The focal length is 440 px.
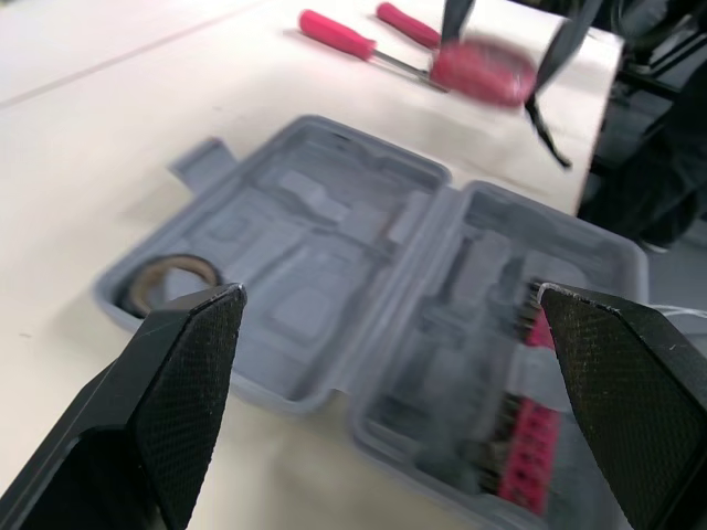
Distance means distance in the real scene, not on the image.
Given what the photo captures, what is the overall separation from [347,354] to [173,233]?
114 mm

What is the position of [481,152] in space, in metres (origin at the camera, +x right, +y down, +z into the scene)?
(0.103, -0.089, 0.354)

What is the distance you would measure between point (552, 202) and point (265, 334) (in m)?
0.237

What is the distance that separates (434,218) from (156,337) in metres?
0.216

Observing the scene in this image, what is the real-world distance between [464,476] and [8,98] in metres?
0.390

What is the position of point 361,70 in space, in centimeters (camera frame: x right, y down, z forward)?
(0.6, -18.8, 42.3)

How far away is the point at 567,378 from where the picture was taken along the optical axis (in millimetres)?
91

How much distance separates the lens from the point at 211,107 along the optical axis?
1.117 feet

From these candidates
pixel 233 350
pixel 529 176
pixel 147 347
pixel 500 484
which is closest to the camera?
pixel 147 347

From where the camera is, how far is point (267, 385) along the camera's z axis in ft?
0.617

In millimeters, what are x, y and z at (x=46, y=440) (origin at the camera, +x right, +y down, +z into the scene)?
(-40, 23, 54)

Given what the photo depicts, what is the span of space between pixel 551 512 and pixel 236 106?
336 millimetres

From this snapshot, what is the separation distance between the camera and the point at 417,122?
372mm

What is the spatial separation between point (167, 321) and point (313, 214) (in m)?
0.194

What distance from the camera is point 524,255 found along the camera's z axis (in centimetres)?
26.6

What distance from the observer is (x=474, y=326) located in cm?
22.8

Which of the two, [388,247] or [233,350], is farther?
[388,247]

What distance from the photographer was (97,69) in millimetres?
357

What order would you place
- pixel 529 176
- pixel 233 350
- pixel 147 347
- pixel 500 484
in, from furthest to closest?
pixel 529 176, pixel 500 484, pixel 233 350, pixel 147 347

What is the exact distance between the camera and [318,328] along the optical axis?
21.2 cm

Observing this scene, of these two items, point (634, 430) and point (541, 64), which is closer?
point (634, 430)

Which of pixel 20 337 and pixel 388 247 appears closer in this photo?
pixel 20 337

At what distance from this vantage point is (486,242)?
0.859 feet
